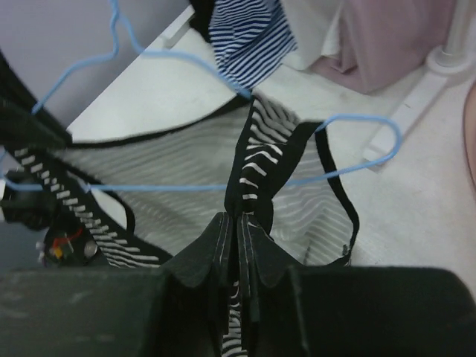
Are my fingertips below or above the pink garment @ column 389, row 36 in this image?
below
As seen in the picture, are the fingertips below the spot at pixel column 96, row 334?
no
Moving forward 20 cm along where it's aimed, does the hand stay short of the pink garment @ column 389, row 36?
yes
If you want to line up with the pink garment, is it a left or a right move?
right
